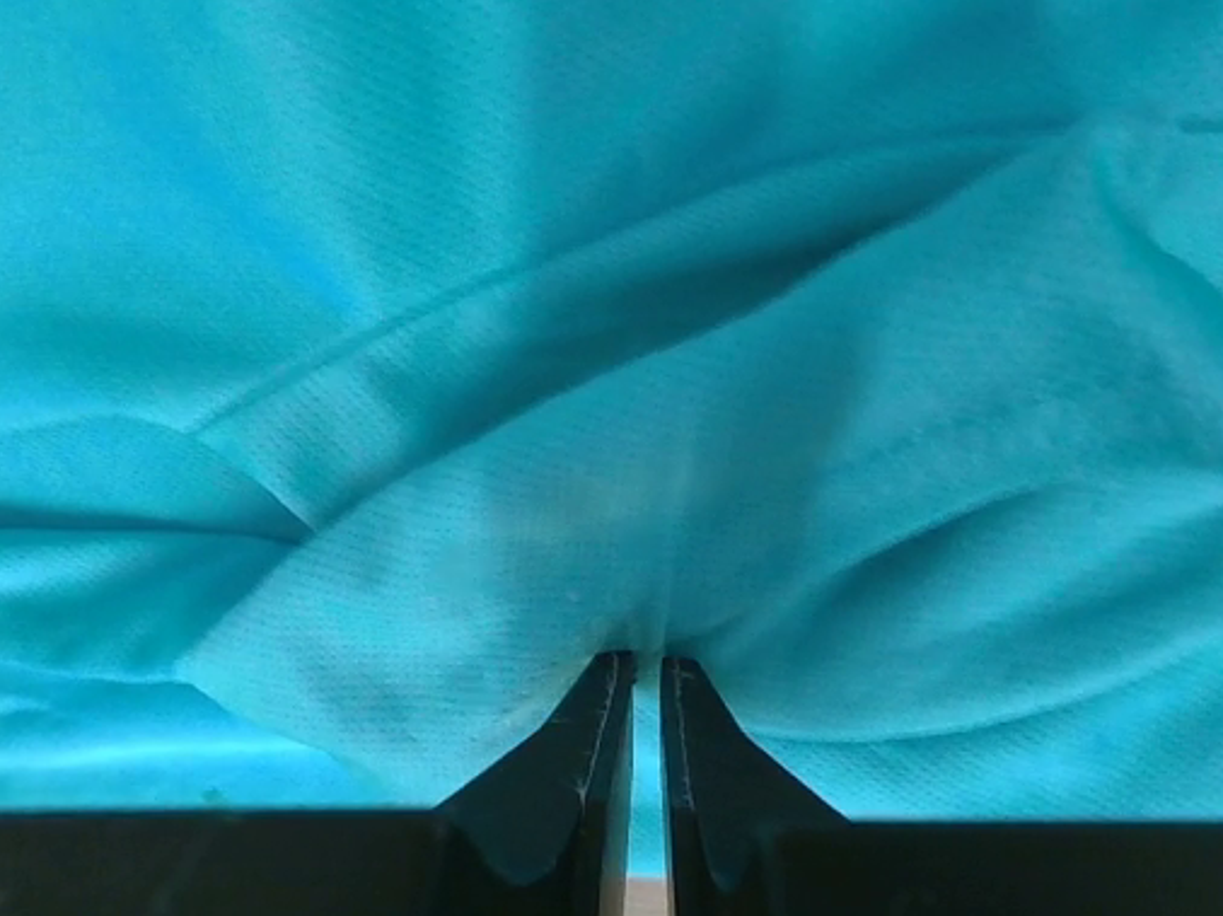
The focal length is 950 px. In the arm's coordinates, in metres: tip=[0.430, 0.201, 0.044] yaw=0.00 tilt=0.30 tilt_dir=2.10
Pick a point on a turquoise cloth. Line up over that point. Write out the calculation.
Turquoise cloth: pixel (924, 354)
Where the gripper would land: (643, 671)
Gap right in the image ≈ 0.036 m
Gap up in the image ≈ 0.052 m
Image right, in the arm's axes = (cos(yaw), sin(yaw)) = (cos(0.00), sin(0.00)) = (1.000, 0.000)
Image up, in the arm's axes = (-sin(yaw), cos(yaw)) = (0.000, 1.000)
Move = gap right × image right + gap up × image up = 0.036 × (1.000, 0.000) + 0.052 × (0.000, 1.000) = (0.036, 0.052) m
Target = tip + move = (0.430, 0.201) + (0.036, 0.052) = (0.466, 0.253) m
Distance to move = √(0.036² + 0.052²) = 0.063 m
Lined up before moving (within 0.02 m)? 0.063 ≥ 0.02, so no
